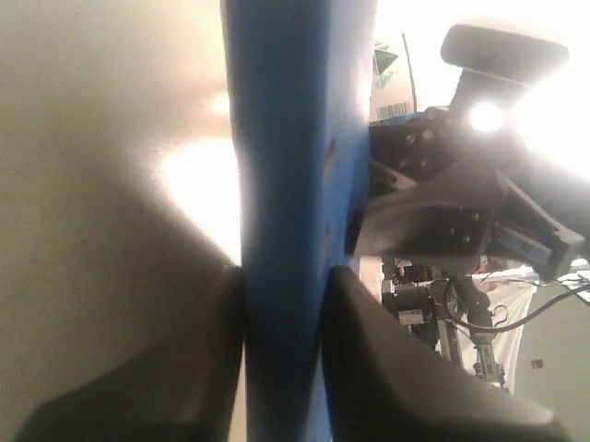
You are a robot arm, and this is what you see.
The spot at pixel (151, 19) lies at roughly 23.4 centimeters from the camera.
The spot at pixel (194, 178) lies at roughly 24.0 centimeters from the camera.
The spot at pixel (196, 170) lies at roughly 24.3 centimeters from the camera.
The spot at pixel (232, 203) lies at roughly 28.1 centimeters from the camera.
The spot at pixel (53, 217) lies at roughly 14.3 centimeters from the camera.
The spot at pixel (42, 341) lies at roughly 13.0 centimeters from the camera.
